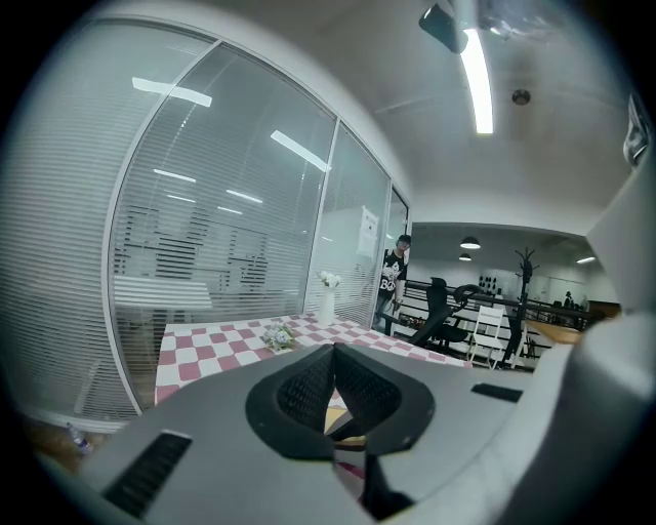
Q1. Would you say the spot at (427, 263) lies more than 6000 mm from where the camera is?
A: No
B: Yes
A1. A: No

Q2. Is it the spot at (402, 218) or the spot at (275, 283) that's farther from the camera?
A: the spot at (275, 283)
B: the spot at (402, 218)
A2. B: the spot at (402, 218)

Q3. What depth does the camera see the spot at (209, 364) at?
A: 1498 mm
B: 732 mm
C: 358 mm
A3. C: 358 mm

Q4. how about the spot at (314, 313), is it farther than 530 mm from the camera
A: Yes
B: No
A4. A: Yes

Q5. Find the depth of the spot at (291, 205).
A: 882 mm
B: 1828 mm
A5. A: 882 mm

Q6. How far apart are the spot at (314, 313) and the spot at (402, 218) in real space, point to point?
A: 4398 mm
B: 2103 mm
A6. B: 2103 mm

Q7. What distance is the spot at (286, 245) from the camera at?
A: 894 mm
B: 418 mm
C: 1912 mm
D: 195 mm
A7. A: 894 mm

